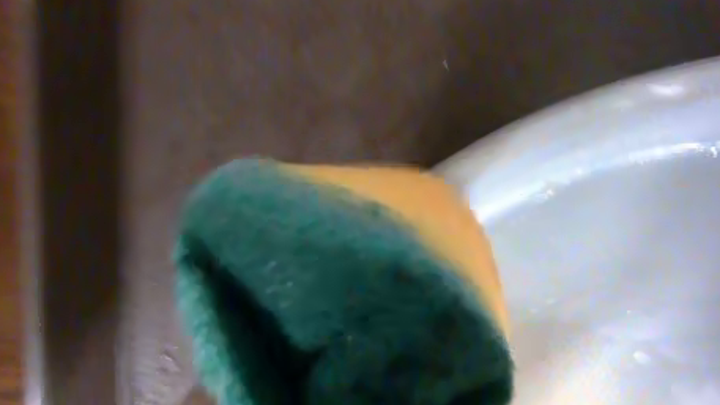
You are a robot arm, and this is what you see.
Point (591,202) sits 9.8cm from the camera.
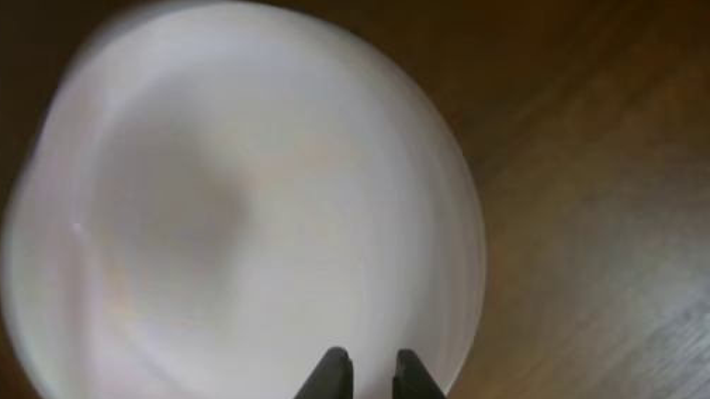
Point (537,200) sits 19.7cm from the camera.
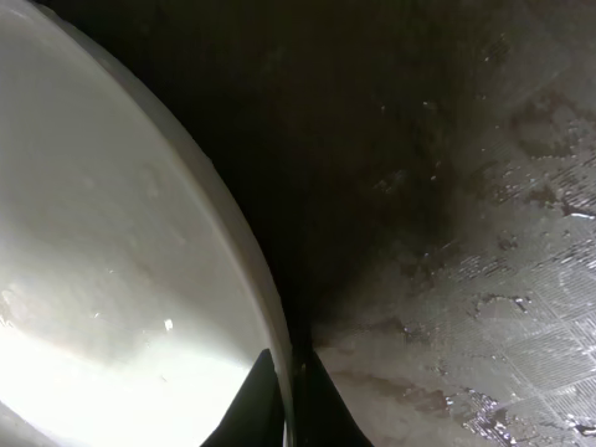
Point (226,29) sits 7.2cm from the camera.
